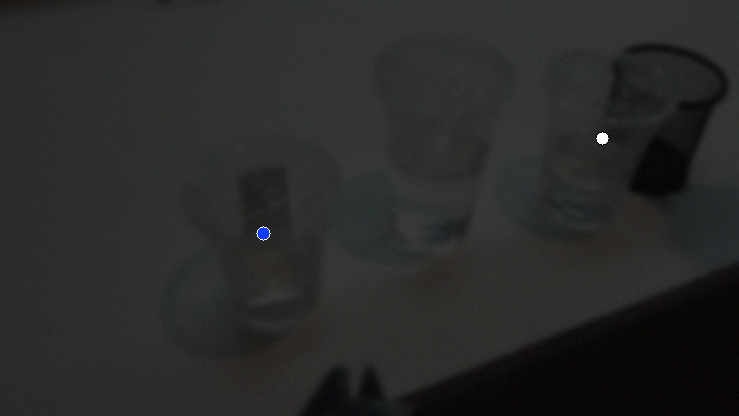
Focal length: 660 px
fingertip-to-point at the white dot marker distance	390 millimetres
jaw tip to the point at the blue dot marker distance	303 millimetres
